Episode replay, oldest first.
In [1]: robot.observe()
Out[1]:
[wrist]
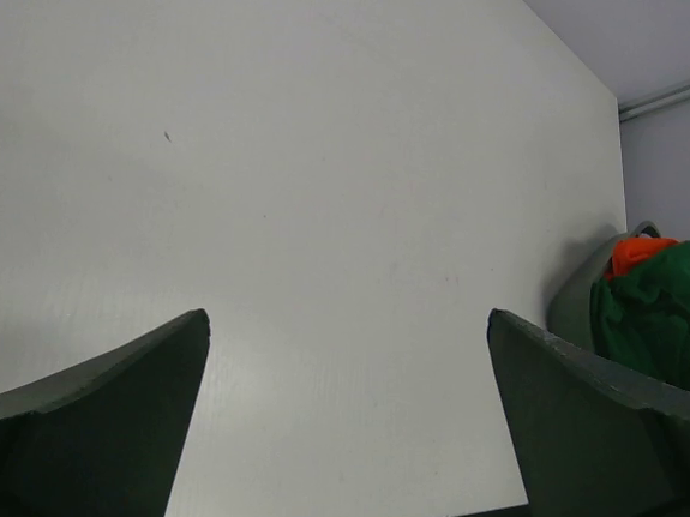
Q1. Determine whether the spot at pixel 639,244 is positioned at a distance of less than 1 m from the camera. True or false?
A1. True

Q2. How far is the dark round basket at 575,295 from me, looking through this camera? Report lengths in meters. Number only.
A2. 0.592

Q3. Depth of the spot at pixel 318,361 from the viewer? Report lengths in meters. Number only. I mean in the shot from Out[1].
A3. 0.372

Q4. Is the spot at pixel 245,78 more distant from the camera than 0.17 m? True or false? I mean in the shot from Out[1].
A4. True

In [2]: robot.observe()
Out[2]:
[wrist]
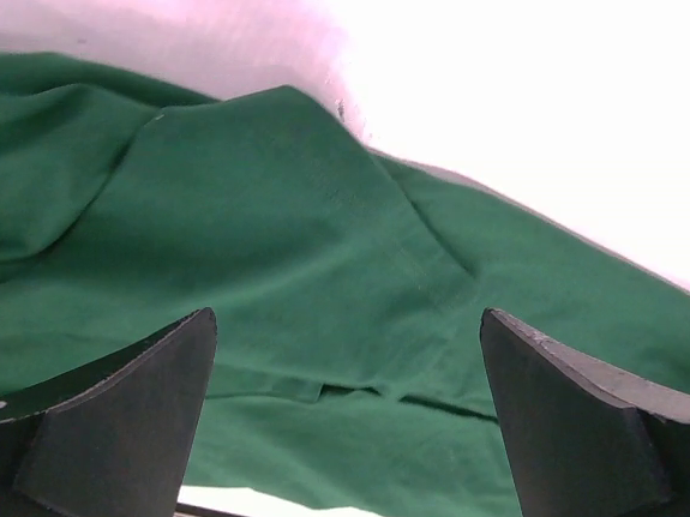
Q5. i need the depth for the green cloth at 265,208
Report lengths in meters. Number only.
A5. 0.209

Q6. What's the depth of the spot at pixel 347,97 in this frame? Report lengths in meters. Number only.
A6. 0.209

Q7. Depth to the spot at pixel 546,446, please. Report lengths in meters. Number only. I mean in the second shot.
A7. 0.099

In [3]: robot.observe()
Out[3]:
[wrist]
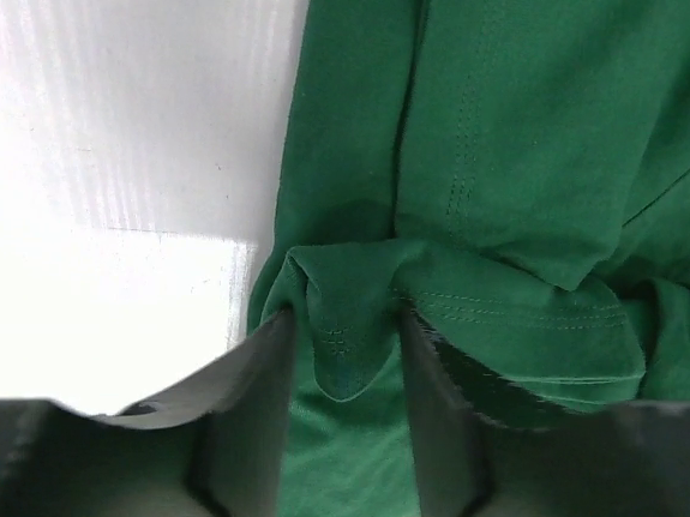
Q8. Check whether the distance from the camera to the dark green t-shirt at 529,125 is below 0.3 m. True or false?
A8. True

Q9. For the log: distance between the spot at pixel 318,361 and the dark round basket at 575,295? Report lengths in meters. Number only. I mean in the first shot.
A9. 0.389

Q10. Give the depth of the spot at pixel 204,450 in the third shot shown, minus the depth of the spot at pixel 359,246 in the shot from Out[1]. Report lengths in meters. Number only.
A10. -0.361

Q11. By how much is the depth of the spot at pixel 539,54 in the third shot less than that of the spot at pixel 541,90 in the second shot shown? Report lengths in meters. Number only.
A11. 0.090

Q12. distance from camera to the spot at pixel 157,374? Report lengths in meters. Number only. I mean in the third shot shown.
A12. 0.196

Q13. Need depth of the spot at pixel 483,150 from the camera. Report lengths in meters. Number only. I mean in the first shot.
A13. 0.573

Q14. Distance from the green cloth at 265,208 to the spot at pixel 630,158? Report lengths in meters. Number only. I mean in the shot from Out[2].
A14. 0.193

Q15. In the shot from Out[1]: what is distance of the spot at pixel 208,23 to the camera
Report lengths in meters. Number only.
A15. 0.359

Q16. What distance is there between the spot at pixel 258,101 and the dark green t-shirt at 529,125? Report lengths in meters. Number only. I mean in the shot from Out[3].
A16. 0.081

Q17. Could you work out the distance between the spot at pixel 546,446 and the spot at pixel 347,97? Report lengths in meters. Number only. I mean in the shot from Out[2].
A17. 0.161

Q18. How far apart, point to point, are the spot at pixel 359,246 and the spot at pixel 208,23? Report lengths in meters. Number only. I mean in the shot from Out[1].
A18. 0.217

